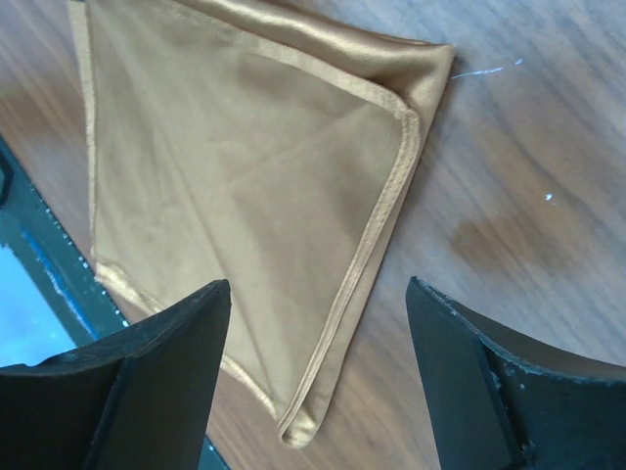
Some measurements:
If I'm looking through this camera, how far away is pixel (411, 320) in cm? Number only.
14.2

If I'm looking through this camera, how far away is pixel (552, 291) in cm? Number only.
16.0

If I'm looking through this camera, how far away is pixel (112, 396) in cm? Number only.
6.6

